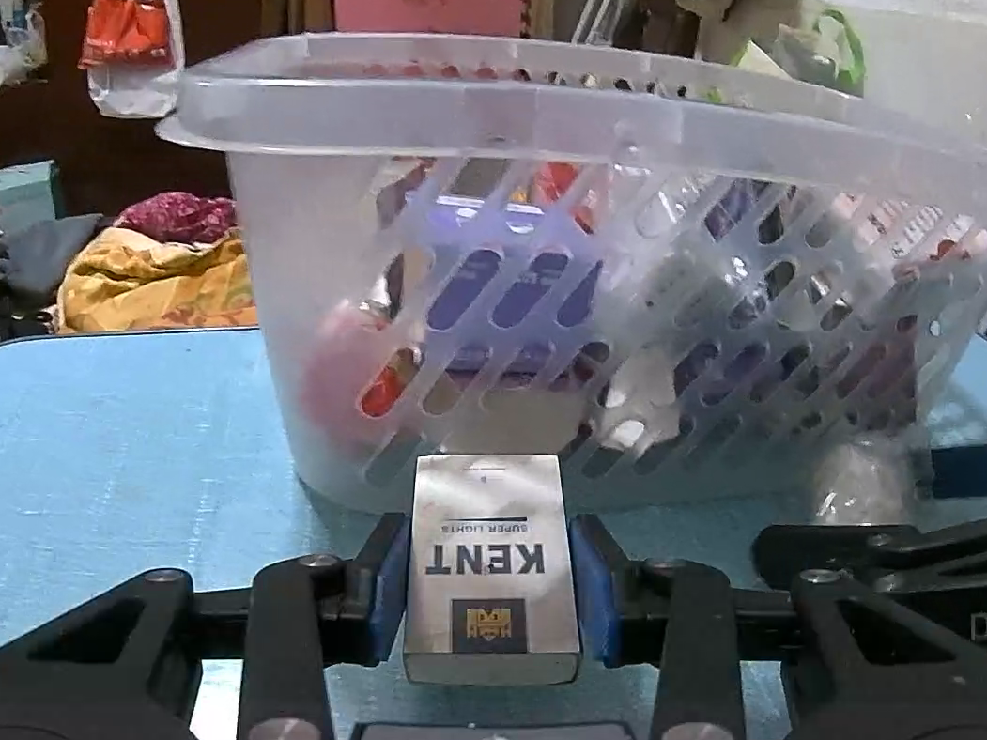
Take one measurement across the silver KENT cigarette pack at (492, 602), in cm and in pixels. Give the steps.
Physical span ≈ 4.8 cm
Edges: (492, 455), (492, 685)
Span in the image = 685 - 455 = 230 px
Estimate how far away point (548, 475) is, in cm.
15.0
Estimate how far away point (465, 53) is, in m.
0.291
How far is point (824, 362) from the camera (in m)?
0.203
